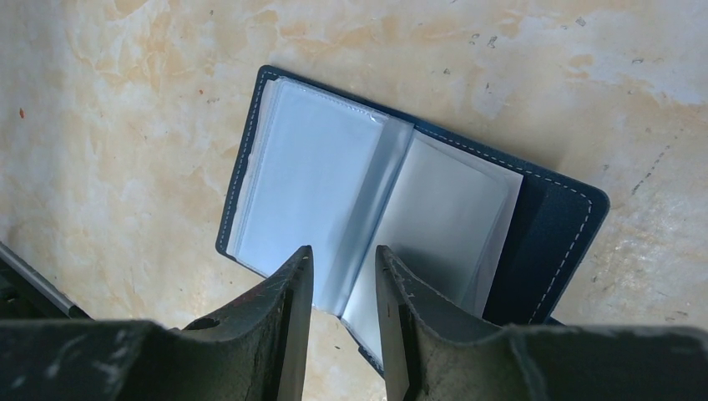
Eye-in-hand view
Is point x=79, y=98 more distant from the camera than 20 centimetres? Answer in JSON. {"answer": true}
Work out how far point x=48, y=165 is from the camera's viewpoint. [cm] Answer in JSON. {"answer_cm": 27.8}
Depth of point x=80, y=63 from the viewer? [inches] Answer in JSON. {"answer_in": 9.5}
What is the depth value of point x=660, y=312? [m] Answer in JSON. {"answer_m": 0.125}
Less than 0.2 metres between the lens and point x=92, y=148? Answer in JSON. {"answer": false}
